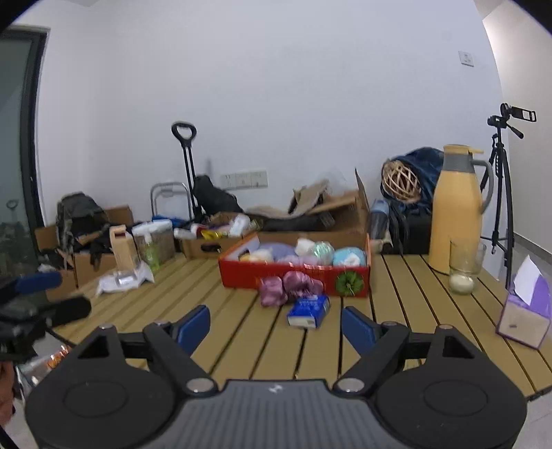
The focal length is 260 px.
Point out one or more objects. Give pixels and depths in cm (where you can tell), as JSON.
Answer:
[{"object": "blue ball", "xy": [348, 257], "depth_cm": 60.3}, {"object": "purple cloth", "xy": [276, 249], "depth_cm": 71.2}, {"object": "pale green ball", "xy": [323, 251]}]

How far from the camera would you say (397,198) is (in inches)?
40.08

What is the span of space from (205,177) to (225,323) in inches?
35.62

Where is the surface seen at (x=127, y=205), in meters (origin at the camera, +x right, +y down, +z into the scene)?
(-1.033, -0.306, 1.539)

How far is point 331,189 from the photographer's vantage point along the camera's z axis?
1.164 m

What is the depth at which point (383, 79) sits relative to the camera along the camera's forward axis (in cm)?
98.6

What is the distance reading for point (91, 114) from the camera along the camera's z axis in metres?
1.376

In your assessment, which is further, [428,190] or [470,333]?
[428,190]

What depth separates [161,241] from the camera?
2.581 ft

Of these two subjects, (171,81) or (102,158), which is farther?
(102,158)

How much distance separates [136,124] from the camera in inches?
52.65

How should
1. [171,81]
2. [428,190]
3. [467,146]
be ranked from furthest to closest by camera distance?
[171,81]
[428,190]
[467,146]

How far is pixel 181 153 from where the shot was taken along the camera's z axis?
4.434 ft

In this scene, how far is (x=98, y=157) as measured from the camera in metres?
1.473

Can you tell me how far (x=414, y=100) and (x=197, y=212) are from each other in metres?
1.212

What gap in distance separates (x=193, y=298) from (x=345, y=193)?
867 mm

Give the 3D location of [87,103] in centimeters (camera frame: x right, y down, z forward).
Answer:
(-149.2, -114.6, 135.2)

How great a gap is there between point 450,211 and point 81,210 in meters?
1.944
